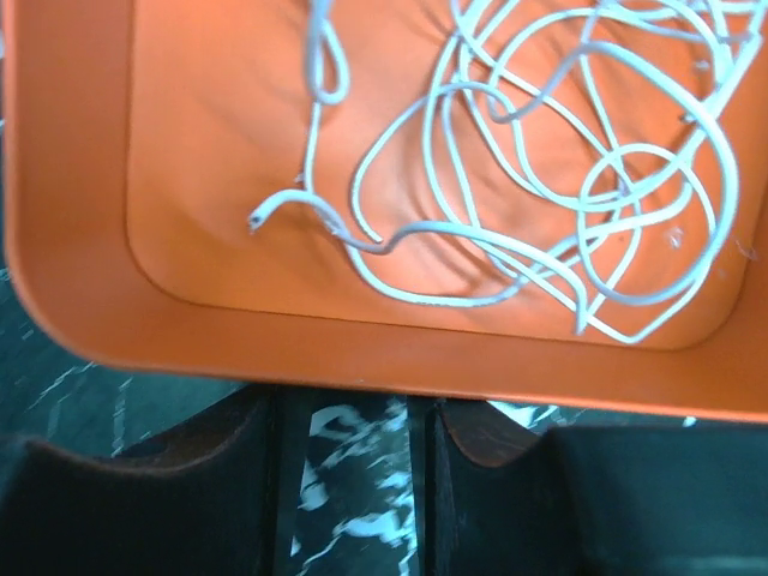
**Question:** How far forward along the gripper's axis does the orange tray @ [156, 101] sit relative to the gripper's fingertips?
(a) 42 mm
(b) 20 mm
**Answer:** a

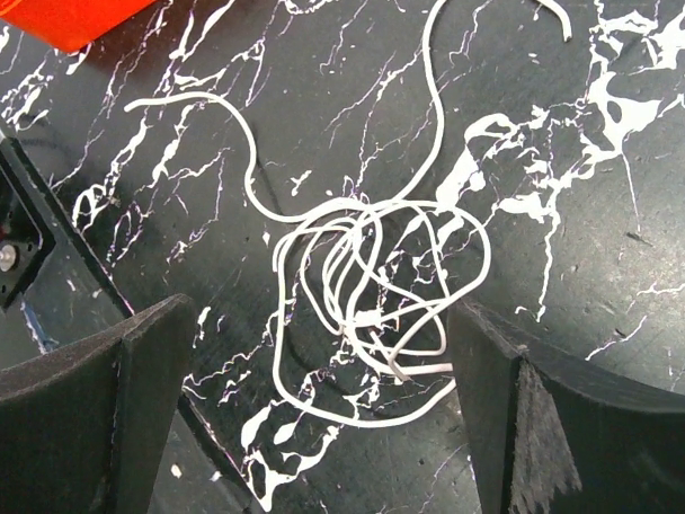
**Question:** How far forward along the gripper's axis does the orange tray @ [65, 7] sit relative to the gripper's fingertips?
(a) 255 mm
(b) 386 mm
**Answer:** a

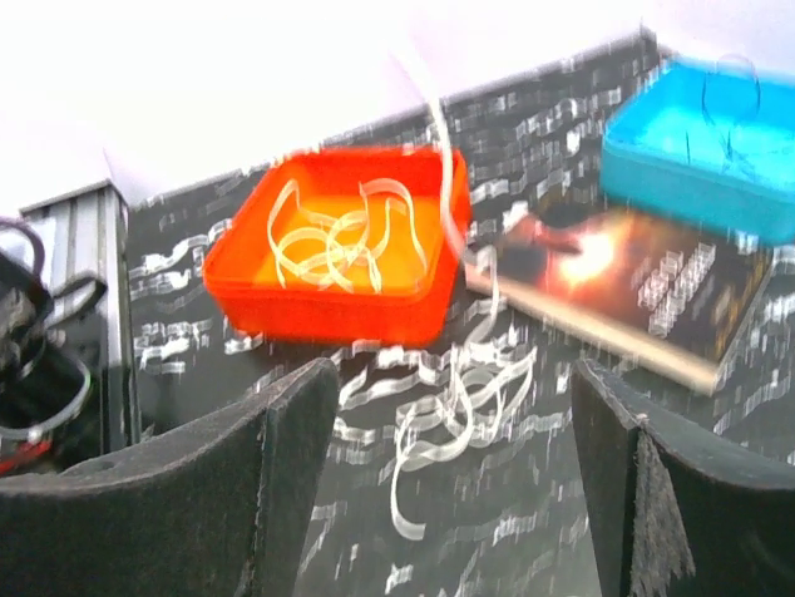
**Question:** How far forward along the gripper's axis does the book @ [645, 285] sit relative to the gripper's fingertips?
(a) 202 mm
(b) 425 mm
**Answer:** a

